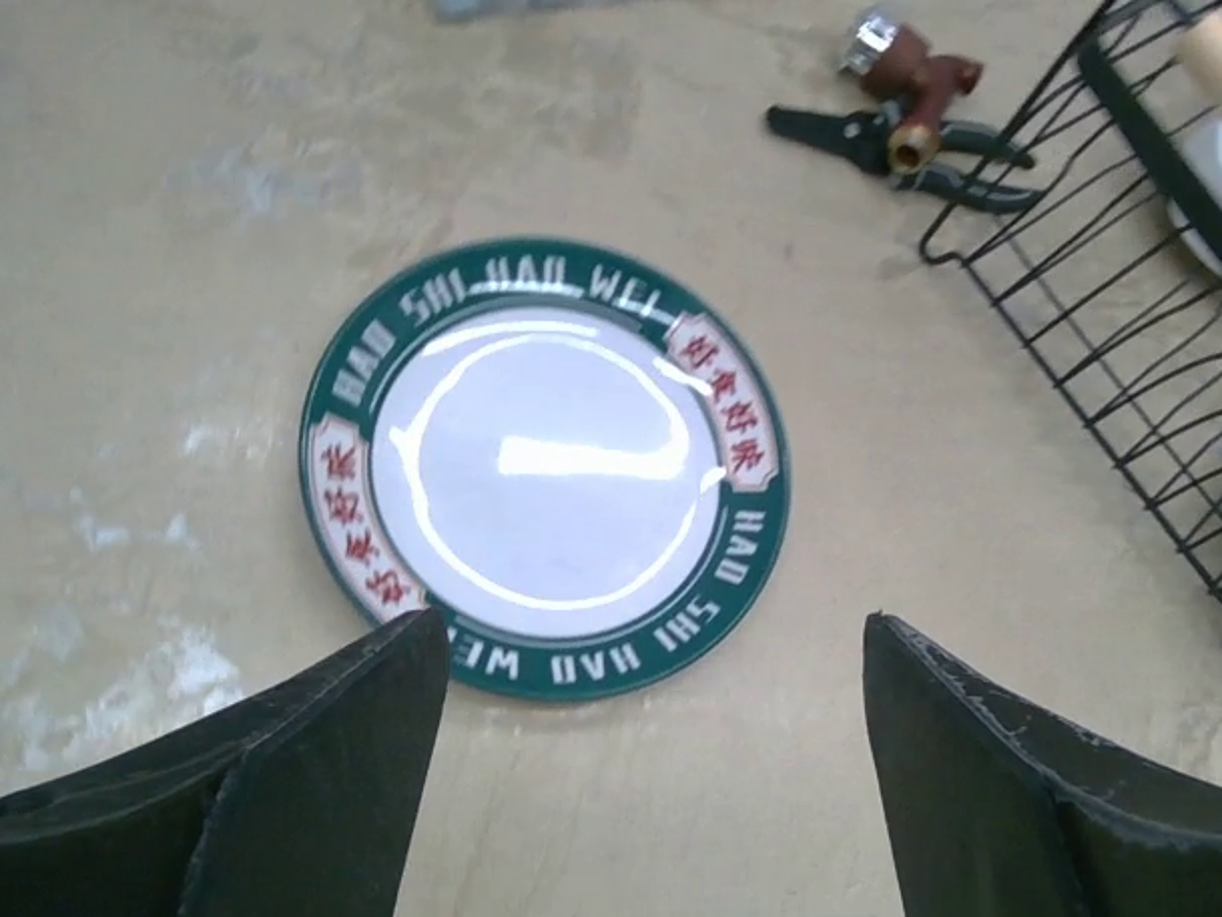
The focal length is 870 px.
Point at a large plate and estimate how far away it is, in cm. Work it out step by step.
Position in the image: (546, 492)
Edge pixels: (342, 327), (749, 605)
Apparent size = sqrt((749 - 342)**2 + (605 - 327)**2) = 493 px
True size ~ 19.9 cm
Distance from the camera = focal length * true size / apparent size = 870 * 19.9 / 493 = 35.1 cm
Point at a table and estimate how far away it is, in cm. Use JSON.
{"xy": [75, 301], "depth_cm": 33.8}
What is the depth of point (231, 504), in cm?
33.2
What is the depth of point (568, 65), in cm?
44.8
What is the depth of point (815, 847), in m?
0.361
